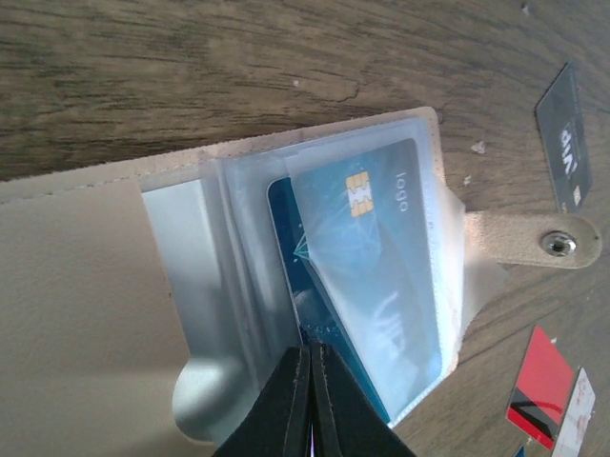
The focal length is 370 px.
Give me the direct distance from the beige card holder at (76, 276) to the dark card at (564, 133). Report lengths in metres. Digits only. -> 0.245
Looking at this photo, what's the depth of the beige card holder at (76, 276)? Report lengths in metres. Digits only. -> 0.064
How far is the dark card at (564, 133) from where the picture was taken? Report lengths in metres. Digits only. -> 0.211
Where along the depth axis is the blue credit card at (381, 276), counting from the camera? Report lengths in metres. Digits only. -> 0.107
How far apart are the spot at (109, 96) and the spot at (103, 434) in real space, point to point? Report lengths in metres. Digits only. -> 0.064
